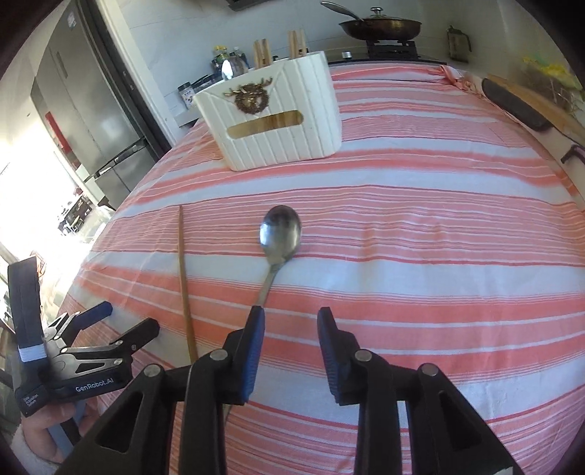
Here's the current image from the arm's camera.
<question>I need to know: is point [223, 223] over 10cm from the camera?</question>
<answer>Yes.</answer>
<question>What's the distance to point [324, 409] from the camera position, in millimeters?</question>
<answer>~102mm.</answer>
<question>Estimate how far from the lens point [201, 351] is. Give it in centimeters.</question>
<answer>~14.6cm.</answer>
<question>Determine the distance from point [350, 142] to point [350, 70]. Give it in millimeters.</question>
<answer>~407mm.</answer>
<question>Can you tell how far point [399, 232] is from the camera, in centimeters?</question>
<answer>~15.8cm.</answer>
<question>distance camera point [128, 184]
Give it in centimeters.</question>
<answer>~104.3cm.</answer>
